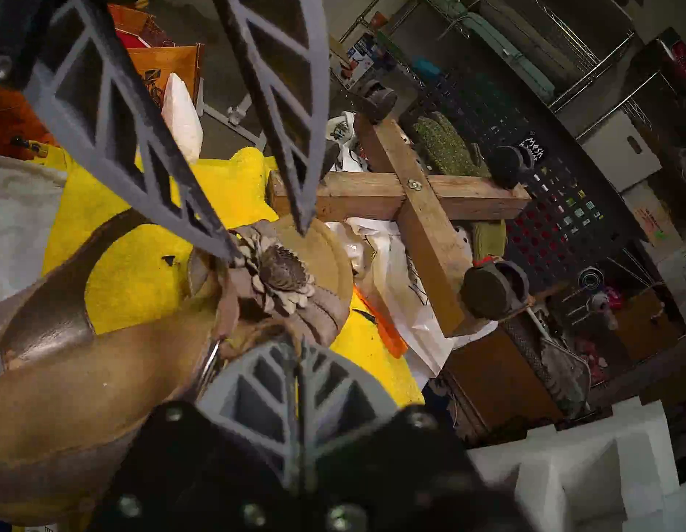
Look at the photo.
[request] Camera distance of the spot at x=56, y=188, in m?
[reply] It's 0.185 m away.
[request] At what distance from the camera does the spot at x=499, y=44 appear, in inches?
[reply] Maybe 71.7 in.
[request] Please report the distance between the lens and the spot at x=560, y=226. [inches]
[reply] 25.5 in.
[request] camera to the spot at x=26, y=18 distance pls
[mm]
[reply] That's 51 mm.
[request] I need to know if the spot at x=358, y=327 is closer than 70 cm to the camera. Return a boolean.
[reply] True
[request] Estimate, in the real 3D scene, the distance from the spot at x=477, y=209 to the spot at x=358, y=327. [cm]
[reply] About 22.6 cm.
